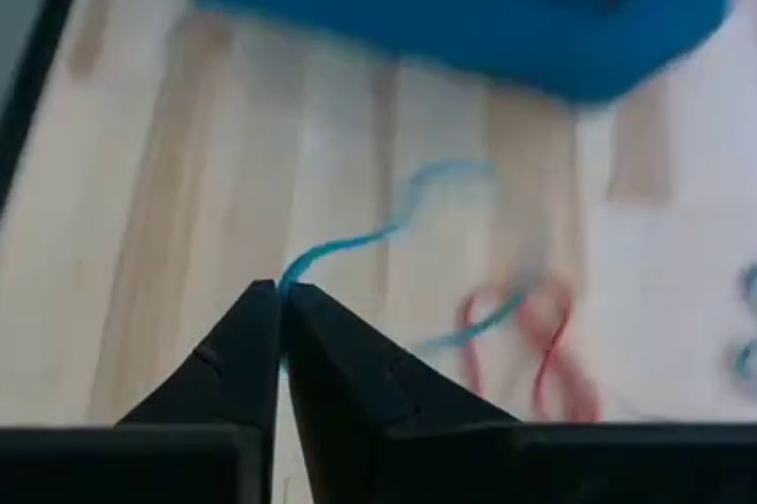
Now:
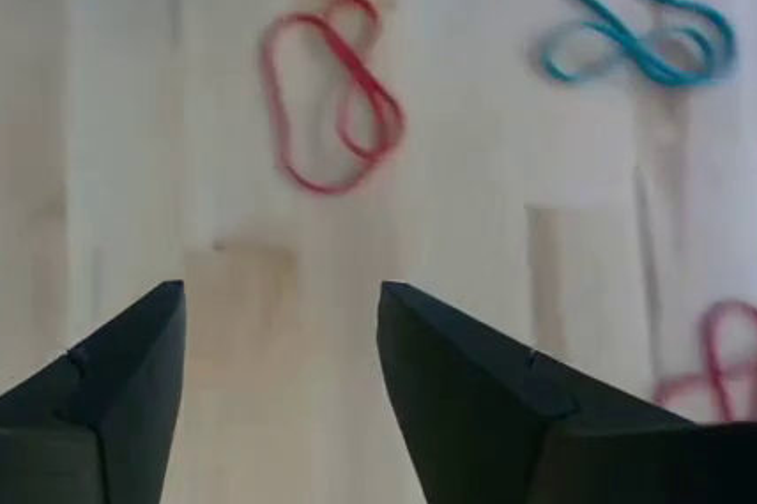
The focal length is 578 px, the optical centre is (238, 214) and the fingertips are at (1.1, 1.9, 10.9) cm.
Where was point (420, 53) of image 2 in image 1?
[612, 342]
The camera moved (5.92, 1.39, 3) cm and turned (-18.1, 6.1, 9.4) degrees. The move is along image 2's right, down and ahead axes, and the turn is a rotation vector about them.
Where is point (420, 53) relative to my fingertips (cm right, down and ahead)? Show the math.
Same point in image 1: (612, 342)
Lens distortion: small
Without the rotation = (612, 342) rotated by (18.1, -6.1, -9.4) degrees = (529, 102)
Parallax in x = 529 − 420 = 109 px
Pixels from centre = 529 − 238 = 291 px
Depth = (focal length × move right − pixels from centre × move ahead) / parallax = (578 × 5.92 − 291 × 3) / 109 = (3421.76 − 873) / 109 = 2548.76 / 109 = 23.4 cm
Right of the camera = (x − centre x) × depth / focal length = (420 − 238) × 23.4 / 578 = 7.4 cm
Down from the camera = (y − centre y) × depth / focal length = (53 − 214) × 23.4 / 578 = -6.5 cm
Offset = (right, down, depth) − fingertips = (7.4, -6.5, 23.4) − (1.1, 1.9, 10.9) = (6.3, -8.4, 12.5) cm
Between the fingers? no
